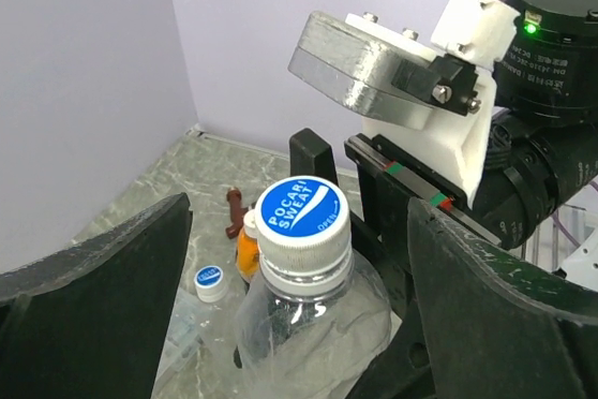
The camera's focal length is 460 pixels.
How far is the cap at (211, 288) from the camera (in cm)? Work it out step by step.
True span ≈ 3.6 cm
Edges: (211, 266), (211, 303)
Apparent span = 303 − 266 = 37 px
Distance from the camera = focal length × true span ÷ apparent span = 460 × 3.6 ÷ 37 = 44.8 cm
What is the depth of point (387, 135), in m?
0.19
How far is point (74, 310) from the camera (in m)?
0.08
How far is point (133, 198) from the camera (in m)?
0.86
